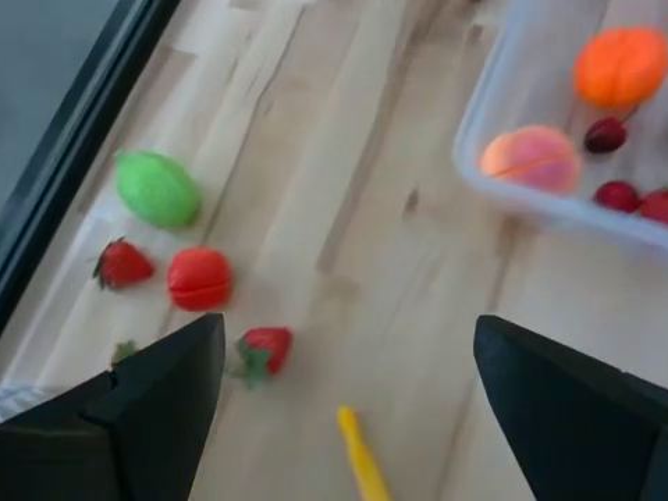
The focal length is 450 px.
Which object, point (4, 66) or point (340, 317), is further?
point (4, 66)

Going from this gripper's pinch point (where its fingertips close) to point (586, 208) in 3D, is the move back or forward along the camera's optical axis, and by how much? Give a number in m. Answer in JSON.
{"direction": "forward", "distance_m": 0.121}

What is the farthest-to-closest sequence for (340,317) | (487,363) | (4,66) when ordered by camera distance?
(4,66), (340,317), (487,363)

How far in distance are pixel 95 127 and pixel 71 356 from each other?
197mm

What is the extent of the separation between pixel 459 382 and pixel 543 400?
0.207m

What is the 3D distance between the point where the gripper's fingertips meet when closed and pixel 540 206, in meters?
0.167

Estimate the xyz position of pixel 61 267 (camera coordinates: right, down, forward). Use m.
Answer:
(-0.225, 0.014, 0.358)

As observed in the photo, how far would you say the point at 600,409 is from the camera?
0.069 metres

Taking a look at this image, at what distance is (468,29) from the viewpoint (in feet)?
1.158

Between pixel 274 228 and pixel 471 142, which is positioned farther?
pixel 274 228

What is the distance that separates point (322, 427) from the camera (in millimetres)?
284

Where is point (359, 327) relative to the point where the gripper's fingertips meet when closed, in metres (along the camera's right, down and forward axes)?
(0.012, 0.031, 0.189)

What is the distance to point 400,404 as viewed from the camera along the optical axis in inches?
11.03

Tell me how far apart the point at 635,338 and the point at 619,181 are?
0.304ft

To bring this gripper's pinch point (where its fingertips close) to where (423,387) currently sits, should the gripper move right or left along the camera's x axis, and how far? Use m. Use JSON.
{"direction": "right", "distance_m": 0.051}

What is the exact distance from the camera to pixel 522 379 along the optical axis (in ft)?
0.288

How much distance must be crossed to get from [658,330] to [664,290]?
0.024 m

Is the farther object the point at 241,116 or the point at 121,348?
the point at 241,116

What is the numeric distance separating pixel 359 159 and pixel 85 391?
292 mm

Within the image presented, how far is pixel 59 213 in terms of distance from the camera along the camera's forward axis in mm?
370

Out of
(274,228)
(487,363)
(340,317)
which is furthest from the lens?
(274,228)

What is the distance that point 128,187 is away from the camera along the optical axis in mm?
320

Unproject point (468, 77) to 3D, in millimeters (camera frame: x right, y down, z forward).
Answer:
(99, -129, 340)

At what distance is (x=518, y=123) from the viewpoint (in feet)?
1.054

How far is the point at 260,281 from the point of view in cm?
32.2

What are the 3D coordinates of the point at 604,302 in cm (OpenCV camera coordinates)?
(16.1, 3.1, 27.6)

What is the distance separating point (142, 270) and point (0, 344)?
0.465ft
